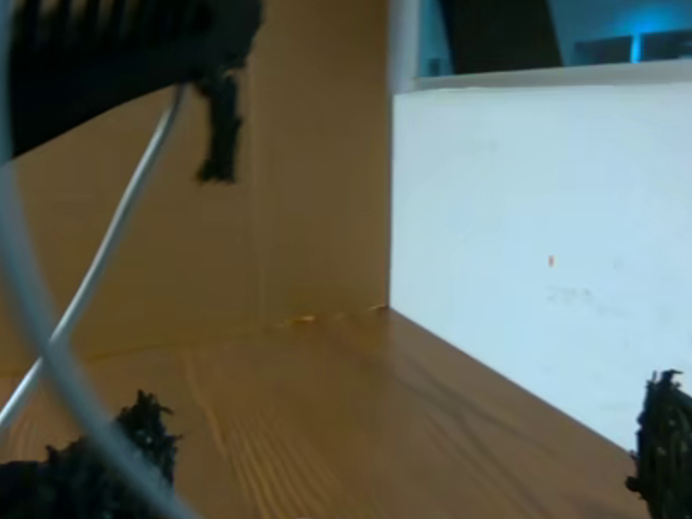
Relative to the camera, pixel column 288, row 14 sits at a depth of 75.3 cm.
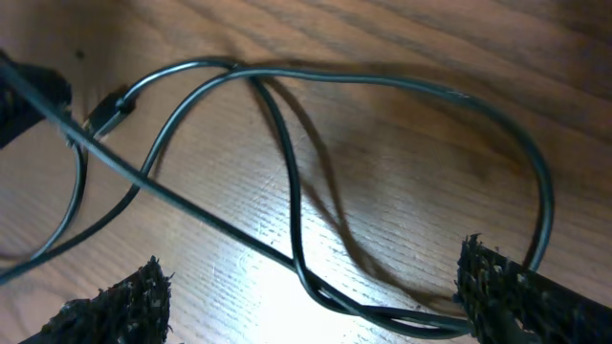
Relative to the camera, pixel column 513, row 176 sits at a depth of 12.6 cm.
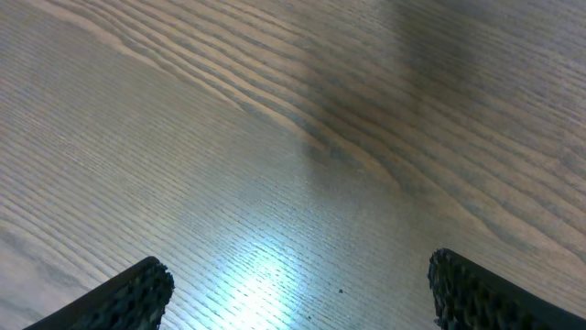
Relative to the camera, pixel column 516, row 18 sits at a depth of 21.9 cm.
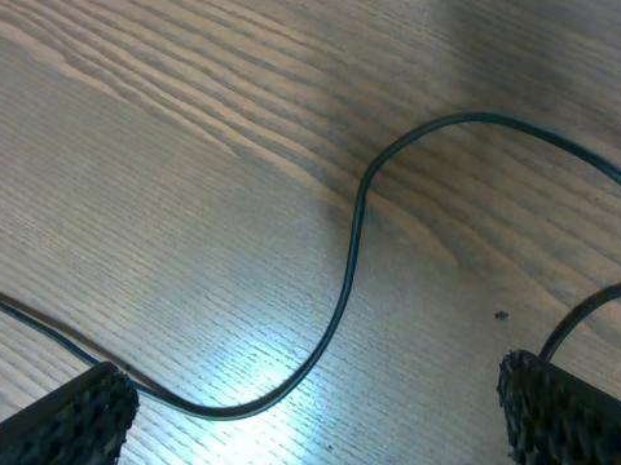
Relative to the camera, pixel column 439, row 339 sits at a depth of 22.0 cm.
